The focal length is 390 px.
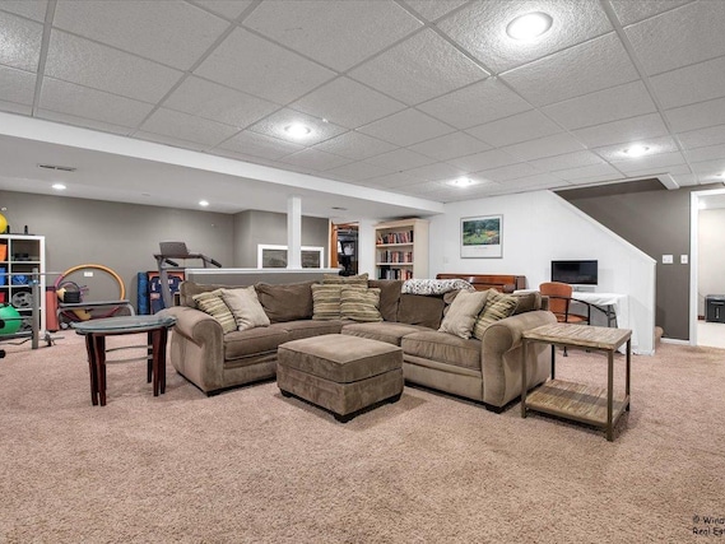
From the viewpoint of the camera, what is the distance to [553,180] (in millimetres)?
5378

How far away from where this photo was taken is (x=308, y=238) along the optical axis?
9718 mm

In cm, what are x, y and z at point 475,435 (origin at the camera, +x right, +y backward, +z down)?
(71, -243, 102)

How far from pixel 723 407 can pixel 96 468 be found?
4240mm

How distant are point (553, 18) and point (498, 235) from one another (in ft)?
16.4

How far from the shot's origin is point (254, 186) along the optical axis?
5358 millimetres

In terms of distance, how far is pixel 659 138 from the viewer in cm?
357

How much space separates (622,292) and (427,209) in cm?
339

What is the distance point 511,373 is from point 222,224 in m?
7.90

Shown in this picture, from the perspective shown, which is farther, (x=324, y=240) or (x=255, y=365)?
(x=324, y=240)

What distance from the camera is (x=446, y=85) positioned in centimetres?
266

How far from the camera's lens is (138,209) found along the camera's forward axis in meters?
8.02

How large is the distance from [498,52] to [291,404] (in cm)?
274

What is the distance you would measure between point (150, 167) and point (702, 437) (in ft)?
17.2

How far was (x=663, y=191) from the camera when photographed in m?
5.58

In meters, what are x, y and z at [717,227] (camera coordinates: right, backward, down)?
(7.19, -7.68, -0.90)

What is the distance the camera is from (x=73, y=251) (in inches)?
290

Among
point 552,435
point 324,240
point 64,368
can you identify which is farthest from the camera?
point 324,240

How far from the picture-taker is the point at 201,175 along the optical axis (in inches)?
182

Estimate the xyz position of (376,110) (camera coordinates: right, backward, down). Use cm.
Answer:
(11, -310, -128)

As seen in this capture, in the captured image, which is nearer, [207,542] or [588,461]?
[207,542]

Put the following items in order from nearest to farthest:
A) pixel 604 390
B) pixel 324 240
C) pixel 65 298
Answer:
pixel 604 390, pixel 65 298, pixel 324 240

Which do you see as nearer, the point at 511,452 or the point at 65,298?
the point at 511,452
